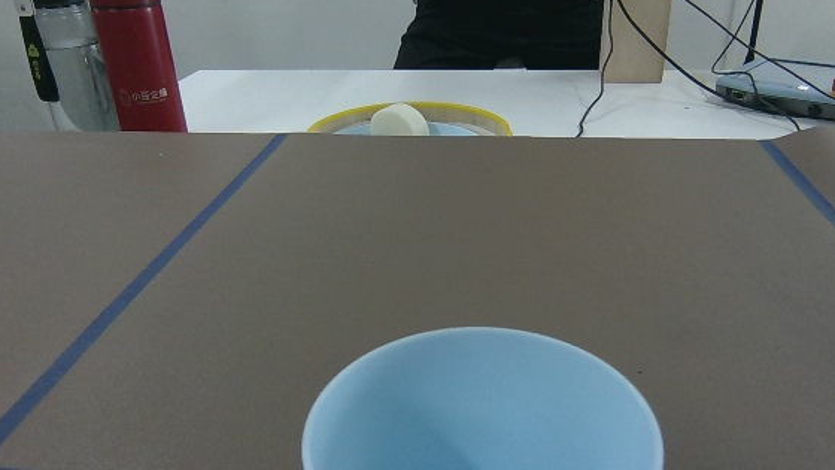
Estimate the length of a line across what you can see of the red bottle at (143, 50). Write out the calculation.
Physical size ≈ 6.0 cm
Edge pixels: (104, 59), (168, 45)
Size in pixels = √((168 - 104)² + (59 - 45)²) = 66 px
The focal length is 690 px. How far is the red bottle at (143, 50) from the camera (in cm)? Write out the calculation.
Depth = focal length · physical size / size in pixels = 690 · 6.0 / 66 = 62.7 cm
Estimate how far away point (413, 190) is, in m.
0.489
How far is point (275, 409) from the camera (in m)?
0.290
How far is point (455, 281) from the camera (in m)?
0.379
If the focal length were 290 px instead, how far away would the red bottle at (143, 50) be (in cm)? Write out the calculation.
Depth = focal length · physical size / size in pixels = 290 · 6.0 / 66 = 26.4 cm
